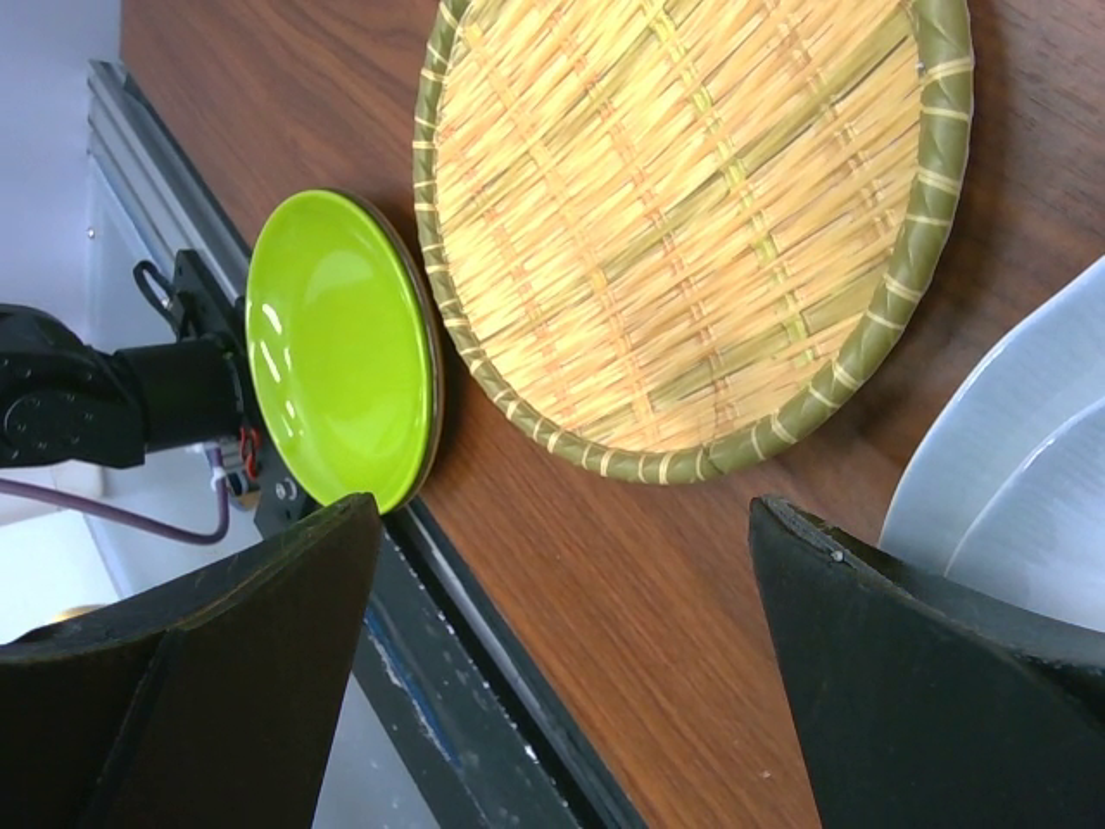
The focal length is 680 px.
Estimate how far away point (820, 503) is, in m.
0.190
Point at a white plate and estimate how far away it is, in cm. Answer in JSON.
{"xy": [1041, 375], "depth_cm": 11.5}
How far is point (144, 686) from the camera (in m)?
0.068
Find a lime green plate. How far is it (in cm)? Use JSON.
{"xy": [342, 344], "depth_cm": 33.1}
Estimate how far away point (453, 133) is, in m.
0.233
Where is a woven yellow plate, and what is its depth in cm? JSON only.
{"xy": [684, 206], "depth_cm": 18.9}
